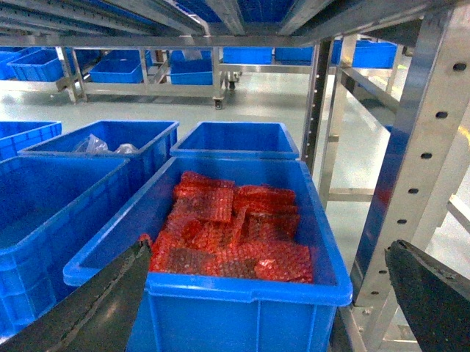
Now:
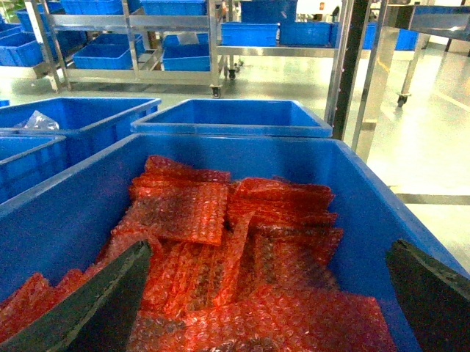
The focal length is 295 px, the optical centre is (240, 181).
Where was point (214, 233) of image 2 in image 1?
[226, 216]
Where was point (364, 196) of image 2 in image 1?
[307, 196]
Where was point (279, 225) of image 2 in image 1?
[263, 213]
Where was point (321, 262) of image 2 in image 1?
[288, 234]
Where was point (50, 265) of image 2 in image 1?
[145, 231]
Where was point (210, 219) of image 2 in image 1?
[224, 209]
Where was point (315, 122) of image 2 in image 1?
[290, 147]
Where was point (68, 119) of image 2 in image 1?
[108, 138]
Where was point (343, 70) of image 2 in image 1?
[313, 105]
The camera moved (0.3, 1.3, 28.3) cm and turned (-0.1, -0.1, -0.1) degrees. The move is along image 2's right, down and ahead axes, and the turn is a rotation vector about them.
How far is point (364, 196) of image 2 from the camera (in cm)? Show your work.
Match in image 1: (307, 196)
Lens distortion: small
Corrected for the turn = (307, 196) rotated by (0.1, 0.1, 0.1) degrees = (308, 196)
Shift in x = 308 − 364 = -56 px
Pixels from centre = 308 − 240 = 68 px
Depth = (focal length × move right − pixels from centre × move ahead) ÷ shift = (295 × 0.3 − 68 × 28.3) ÷ (-56) = (88.5 − 1924.4) ÷ (-56) = -1835.9 ÷ (-56) = 32.8 cm
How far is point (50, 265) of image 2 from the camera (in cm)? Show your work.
Match in image 1: (145, 231)
Lens distortion: small
Corrected for the turn = (145, 231) rotated by (0.1, 0.1, 0.1) degrees = (146, 230)
Shift in x = 146 − 50 = 96 px
Pixels from centre = 146 − 240 = -94 px
Depth = (focal length × move right − pixels from centre × move ahead) ÷ shift = (295 × 0.3 − (-94) × 28.3) ÷ 96 = (88.5 − (-2660.2)) ÷ 96 = 2748.7 ÷ 96 = 28.6 cm
